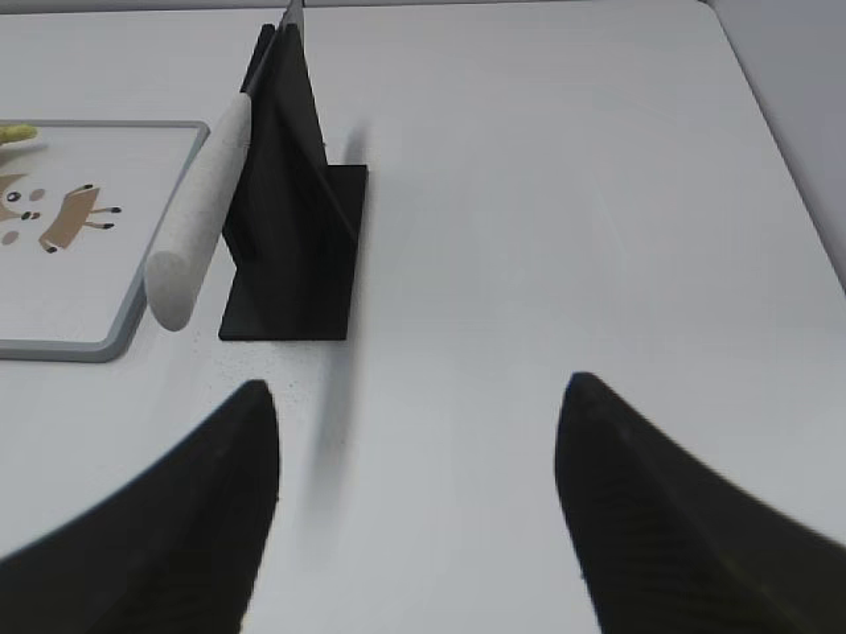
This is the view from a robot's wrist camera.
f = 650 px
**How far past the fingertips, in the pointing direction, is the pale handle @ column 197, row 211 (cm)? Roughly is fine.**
15

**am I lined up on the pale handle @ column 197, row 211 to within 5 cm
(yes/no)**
No.

